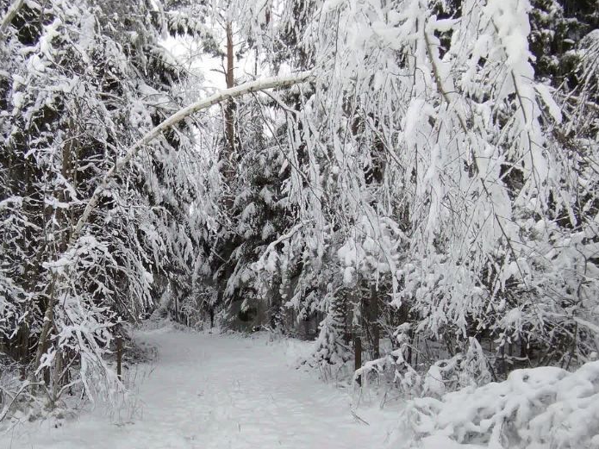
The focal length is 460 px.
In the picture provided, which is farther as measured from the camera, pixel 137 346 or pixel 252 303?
pixel 252 303

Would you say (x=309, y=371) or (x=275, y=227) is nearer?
(x=309, y=371)

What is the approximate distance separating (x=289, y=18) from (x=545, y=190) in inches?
57.8

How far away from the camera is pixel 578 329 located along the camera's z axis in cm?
442

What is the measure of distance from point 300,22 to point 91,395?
14.7 ft

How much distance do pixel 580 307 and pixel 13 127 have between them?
5967mm

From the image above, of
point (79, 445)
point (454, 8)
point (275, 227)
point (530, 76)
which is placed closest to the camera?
point (530, 76)

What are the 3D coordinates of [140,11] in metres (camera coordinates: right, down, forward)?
(-2.07, -2.75, 5.73)

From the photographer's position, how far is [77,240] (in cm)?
462

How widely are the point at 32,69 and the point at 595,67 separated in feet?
15.5

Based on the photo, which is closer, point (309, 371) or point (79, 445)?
point (79, 445)

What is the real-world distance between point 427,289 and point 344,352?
3874 millimetres

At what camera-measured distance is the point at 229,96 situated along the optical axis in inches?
151

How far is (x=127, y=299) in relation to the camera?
6683 millimetres

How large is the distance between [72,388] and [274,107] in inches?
191

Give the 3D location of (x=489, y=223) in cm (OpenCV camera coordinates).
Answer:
(75, 0, 195)

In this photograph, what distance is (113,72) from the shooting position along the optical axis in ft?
19.2

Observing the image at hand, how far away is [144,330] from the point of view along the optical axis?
15798 millimetres

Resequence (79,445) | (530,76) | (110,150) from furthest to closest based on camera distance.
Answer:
(110,150) → (79,445) → (530,76)

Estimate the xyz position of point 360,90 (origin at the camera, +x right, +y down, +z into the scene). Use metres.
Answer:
(0.26, -0.60, 2.10)

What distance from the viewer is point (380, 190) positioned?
310 centimetres

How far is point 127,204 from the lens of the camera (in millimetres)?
5097

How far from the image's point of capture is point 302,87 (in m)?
3.09
